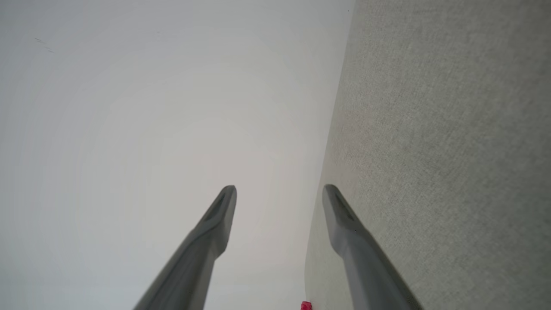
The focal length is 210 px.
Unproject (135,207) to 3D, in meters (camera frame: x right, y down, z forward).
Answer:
(-0.381, 0.098, 0.574)

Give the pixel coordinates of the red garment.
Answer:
[305,305]

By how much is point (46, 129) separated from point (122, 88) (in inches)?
8.52

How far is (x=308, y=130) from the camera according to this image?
0.547 metres

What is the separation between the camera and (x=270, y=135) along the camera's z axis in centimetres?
53.9

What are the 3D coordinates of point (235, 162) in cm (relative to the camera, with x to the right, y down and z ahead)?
(-10.7, -2.3, 56.2)

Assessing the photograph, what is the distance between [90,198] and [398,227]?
0.690 meters

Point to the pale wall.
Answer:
[128,107]

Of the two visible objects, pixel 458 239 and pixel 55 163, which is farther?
pixel 55 163

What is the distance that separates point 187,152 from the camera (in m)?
0.534

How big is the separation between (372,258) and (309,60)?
19.65 inches

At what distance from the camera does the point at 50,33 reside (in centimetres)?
39.6

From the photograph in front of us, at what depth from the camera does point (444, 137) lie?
14.5cm

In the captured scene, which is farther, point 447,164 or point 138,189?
point 138,189

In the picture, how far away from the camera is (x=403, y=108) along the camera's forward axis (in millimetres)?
182

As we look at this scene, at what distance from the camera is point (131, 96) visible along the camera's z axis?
17.91 inches

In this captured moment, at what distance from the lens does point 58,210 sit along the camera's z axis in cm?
56.2

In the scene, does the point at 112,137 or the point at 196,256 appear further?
the point at 112,137

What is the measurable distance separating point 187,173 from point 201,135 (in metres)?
0.112
